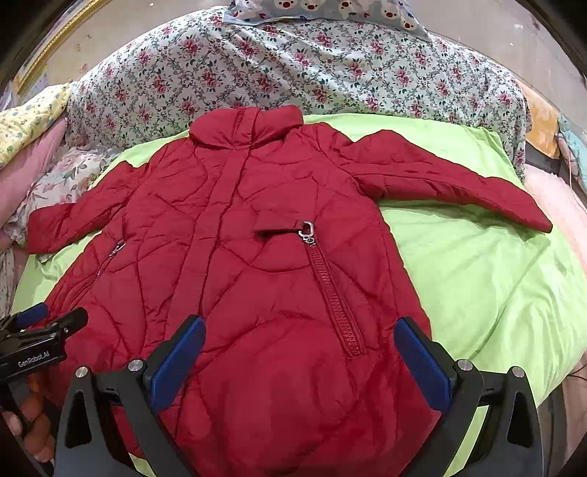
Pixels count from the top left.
Question: Along the viewing direction, how far away is pixel <265, 360>? Roughly is fine.
Answer: ~16 cm

Question: Which one is less deep in the scene, pixel <232, 412> or pixel <144, 331>?
Answer: pixel <232, 412>

Question: Is the distance from the camera to pixel <300, 253> greater than the distance to pixel <408, 357>? Reply YES or NO.
Answer: YES

Question: Pixel <463, 173> or pixel <354, 401>: which one is nearer the camera?
Answer: pixel <354, 401>

